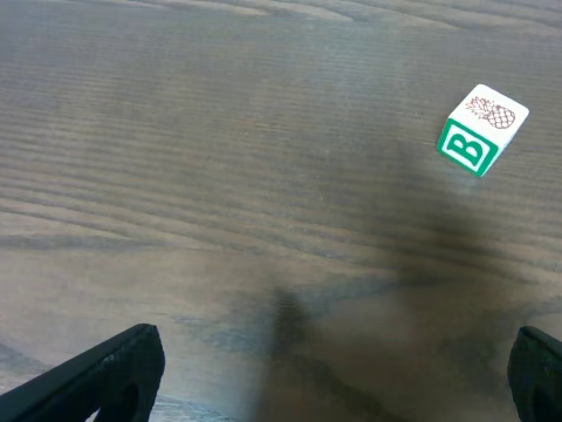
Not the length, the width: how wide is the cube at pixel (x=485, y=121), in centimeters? Approximately 3.1 cm
